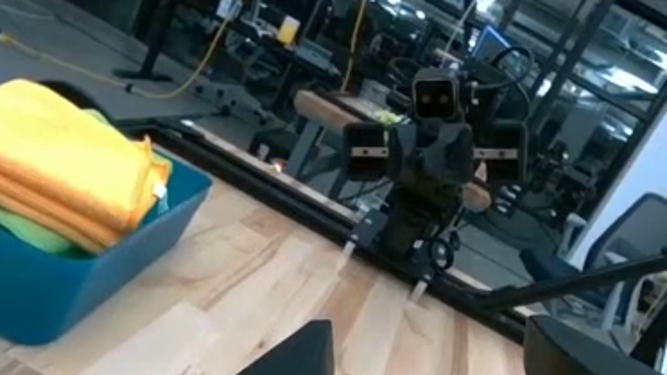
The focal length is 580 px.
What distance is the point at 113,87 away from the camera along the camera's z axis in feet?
13.566

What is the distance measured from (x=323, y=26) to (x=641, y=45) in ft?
6.407

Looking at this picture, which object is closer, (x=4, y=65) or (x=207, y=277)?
(x=207, y=277)

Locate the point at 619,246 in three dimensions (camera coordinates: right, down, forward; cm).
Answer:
(162.2, 33.3, 316.6)

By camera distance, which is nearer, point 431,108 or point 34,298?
point 34,298

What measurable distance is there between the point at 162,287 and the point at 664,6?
3.902m

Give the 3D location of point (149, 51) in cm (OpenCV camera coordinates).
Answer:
(-133.4, -98.4, 445.1)

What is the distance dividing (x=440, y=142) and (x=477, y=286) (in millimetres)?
373

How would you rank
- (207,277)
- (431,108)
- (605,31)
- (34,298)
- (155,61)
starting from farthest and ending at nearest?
(155,61)
(605,31)
(431,108)
(207,277)
(34,298)

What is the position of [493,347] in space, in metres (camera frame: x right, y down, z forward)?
(0.200, 0.198, 0.695)

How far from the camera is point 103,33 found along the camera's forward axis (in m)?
4.695

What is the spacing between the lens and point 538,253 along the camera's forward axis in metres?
3.183

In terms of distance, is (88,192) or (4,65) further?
(4,65)

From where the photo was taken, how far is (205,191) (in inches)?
21.11

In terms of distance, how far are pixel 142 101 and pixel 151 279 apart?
153.01 inches

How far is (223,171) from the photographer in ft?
2.645

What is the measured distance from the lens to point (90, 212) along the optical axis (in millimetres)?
383

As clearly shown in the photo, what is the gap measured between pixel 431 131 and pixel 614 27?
11.348ft

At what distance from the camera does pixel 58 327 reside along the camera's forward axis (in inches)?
13.79

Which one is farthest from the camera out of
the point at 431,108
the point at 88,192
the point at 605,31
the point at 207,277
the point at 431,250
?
the point at 605,31

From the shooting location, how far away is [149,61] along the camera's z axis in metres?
4.480

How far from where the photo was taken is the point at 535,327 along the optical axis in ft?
0.322

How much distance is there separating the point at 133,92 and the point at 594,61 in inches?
120.83
